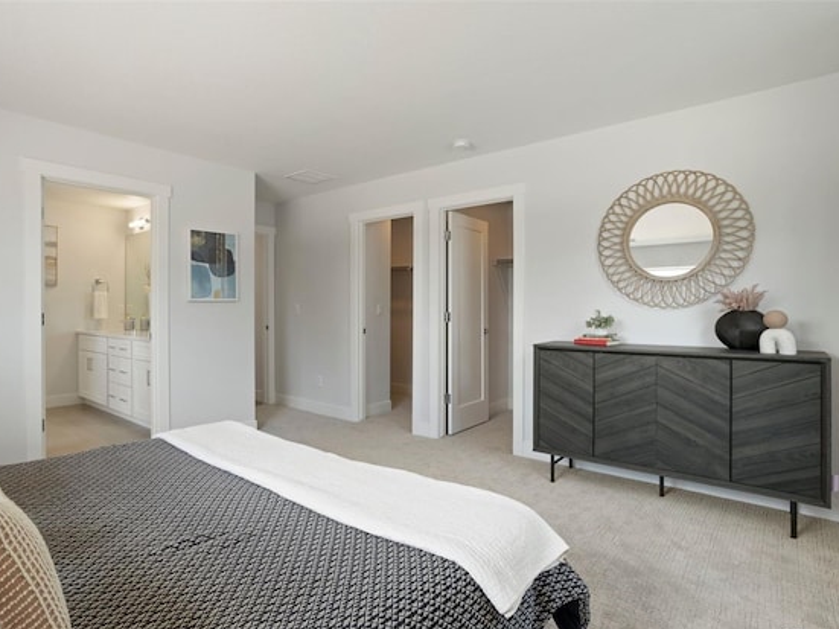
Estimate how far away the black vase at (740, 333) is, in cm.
272.9
